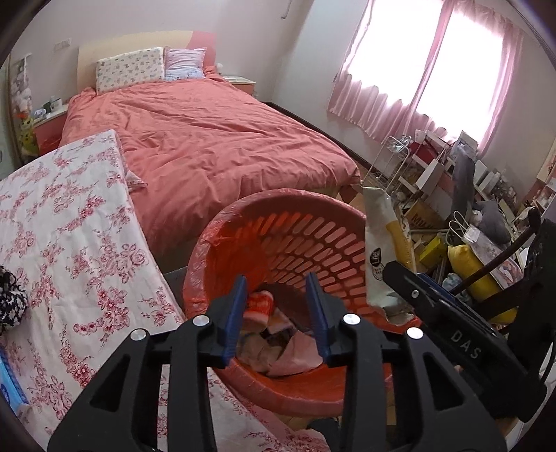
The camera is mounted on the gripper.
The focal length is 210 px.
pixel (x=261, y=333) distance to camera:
35.2 cm
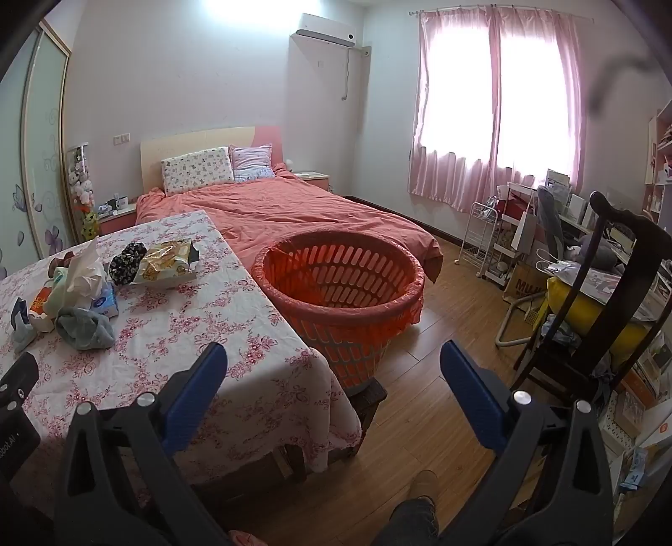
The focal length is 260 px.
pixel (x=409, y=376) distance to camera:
106.1 cm
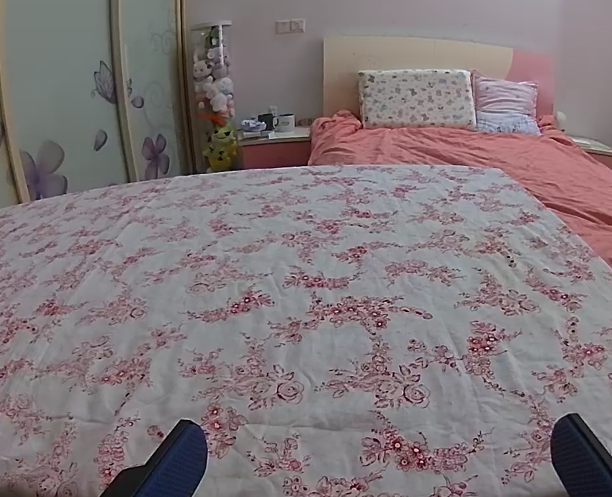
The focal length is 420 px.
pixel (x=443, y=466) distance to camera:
18.2 cm
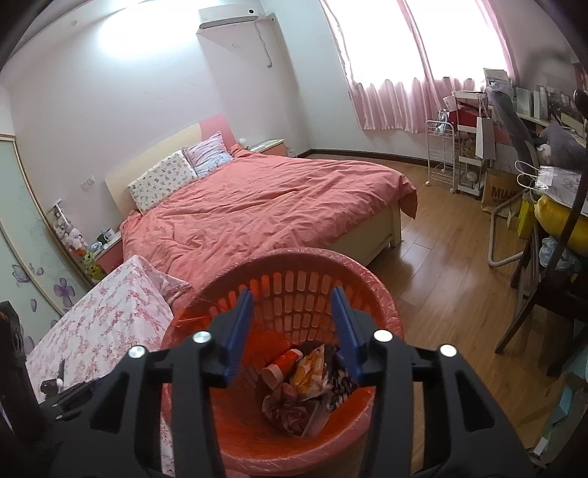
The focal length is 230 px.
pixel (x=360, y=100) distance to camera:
199.9 cm
